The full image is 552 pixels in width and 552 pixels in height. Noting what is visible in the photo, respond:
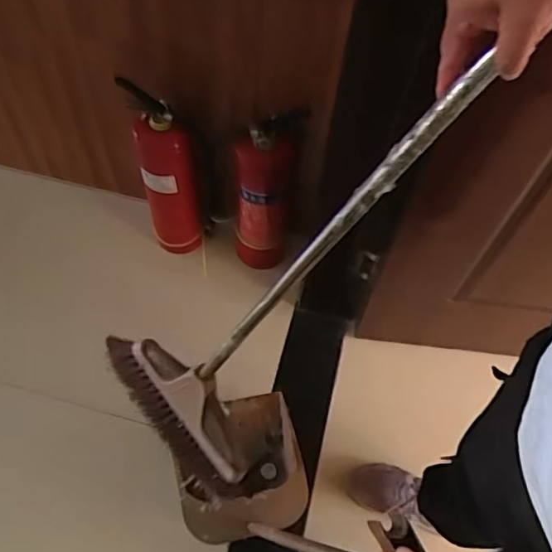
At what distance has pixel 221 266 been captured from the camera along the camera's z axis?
1.465m

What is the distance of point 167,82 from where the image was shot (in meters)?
1.392

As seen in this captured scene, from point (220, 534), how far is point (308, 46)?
1105mm

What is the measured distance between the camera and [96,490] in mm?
1117

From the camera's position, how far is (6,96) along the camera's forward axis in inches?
53.30

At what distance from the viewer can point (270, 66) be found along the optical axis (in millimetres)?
1386

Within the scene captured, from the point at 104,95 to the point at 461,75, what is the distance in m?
1.186

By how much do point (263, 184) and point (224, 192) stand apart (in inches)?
4.57

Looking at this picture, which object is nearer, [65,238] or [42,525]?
[42,525]

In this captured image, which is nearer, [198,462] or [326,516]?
[198,462]

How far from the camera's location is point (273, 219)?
127.5cm

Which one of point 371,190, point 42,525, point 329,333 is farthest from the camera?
point 329,333

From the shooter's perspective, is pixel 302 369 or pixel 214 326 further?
pixel 214 326

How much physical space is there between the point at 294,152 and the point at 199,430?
0.576 meters

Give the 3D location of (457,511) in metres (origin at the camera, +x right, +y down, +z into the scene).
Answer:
(0.284, 0.370, 0.859)

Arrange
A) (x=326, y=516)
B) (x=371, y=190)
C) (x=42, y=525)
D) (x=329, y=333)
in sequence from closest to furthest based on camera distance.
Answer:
1. (x=371, y=190)
2. (x=42, y=525)
3. (x=326, y=516)
4. (x=329, y=333)

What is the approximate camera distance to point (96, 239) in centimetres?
140.9

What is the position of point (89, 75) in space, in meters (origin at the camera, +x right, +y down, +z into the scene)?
(-0.456, -0.490, 1.332)

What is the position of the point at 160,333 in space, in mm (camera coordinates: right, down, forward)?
(-320, 160, 1514)

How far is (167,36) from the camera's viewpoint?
48.38 inches

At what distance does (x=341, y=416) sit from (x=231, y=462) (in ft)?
1.519

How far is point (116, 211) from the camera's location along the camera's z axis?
1407 mm

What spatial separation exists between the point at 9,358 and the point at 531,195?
1282mm
